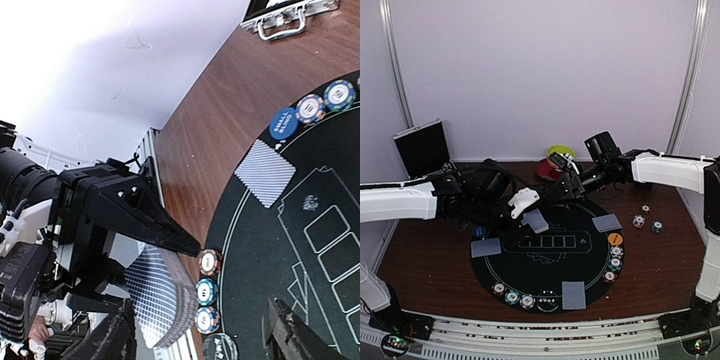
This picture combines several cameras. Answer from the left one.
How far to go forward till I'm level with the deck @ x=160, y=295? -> approx. 4 centimetres
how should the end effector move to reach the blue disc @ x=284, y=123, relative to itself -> 12 centimetres to the right, 2 centimetres up, 26 centimetres forward
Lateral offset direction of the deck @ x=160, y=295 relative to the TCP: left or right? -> left
